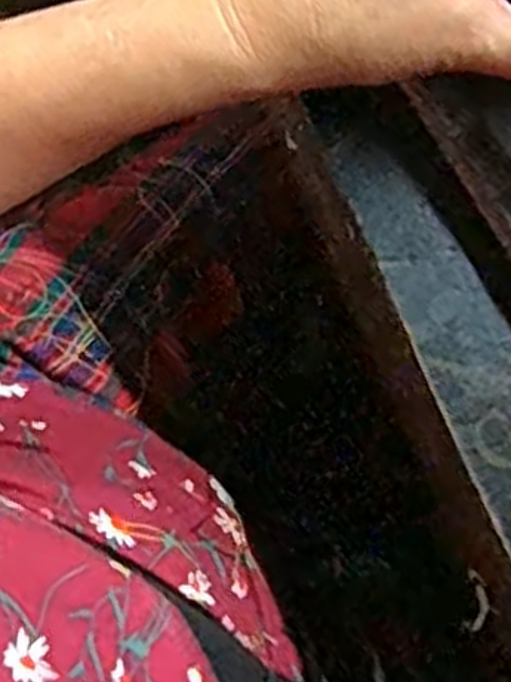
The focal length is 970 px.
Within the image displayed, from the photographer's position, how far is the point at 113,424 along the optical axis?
1.469 ft

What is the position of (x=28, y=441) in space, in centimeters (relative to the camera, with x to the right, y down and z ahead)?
(-9.6, 4.1, 41.0)

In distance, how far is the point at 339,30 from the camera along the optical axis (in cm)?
29.4

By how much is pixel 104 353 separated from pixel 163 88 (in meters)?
0.23

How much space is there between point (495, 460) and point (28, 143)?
0.19 metres

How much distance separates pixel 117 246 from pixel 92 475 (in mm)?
161

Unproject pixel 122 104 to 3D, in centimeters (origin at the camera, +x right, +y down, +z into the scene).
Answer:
(-4.2, -7.5, 30.1)

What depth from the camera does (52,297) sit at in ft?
1.67

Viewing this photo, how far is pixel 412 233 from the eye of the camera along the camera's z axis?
0.35 meters

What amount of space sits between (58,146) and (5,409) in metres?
0.16

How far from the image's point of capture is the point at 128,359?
508mm

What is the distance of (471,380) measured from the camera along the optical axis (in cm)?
35.4

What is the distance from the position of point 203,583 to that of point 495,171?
19.6cm

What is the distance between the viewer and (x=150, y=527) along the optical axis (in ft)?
1.32

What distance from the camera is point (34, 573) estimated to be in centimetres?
31.3

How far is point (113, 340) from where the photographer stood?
1.680 feet

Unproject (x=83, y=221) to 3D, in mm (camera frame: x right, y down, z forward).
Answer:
(-98, -68, 546)
